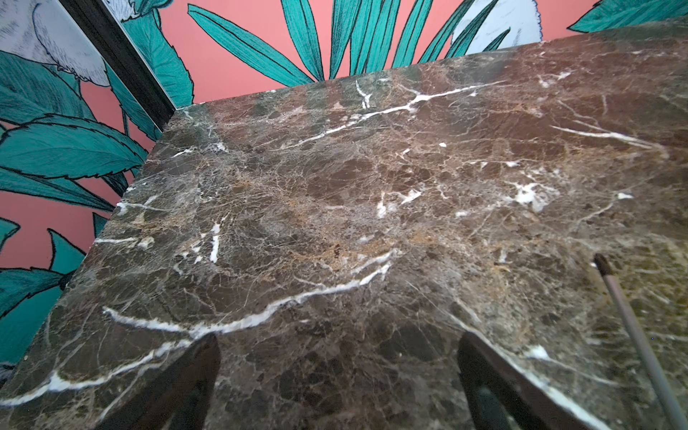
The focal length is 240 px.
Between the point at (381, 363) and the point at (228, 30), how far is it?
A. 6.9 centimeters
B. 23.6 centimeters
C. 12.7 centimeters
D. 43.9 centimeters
D

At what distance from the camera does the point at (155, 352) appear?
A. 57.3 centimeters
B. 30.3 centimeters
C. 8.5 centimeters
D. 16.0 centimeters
D

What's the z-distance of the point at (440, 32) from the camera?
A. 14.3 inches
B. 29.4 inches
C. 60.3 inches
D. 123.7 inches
A

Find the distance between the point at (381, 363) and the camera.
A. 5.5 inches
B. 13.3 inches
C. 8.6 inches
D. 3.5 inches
A

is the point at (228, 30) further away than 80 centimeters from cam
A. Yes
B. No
B

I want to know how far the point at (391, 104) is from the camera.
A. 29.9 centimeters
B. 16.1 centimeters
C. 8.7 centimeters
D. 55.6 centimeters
A

